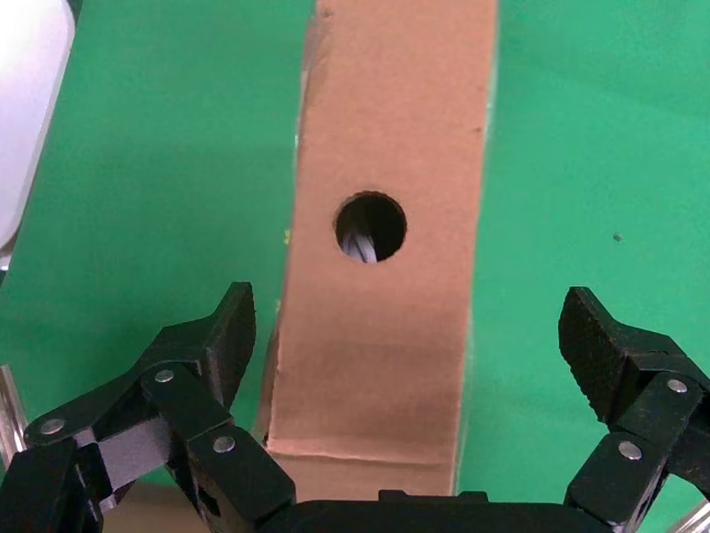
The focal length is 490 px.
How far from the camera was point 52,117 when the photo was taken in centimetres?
38.4

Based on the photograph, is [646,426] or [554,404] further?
[554,404]

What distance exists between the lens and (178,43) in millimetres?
387

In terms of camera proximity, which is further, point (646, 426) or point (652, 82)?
point (652, 82)

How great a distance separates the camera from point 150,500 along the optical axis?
13.47 inches

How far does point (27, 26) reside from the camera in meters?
0.389

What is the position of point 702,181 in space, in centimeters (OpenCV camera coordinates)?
(30.2, -7.4, 40.2)

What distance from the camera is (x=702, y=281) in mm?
396

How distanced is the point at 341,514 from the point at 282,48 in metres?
0.390

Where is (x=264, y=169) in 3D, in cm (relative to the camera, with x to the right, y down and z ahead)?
(-7.0, -7.6, 38.3)

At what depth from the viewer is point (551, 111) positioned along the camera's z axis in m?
0.404

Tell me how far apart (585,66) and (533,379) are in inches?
10.70

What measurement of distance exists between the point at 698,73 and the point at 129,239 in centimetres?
49.8

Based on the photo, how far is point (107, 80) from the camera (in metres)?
0.384

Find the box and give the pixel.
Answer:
(389, 233)

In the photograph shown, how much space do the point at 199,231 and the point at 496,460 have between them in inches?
11.75

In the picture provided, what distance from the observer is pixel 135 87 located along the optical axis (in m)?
0.384
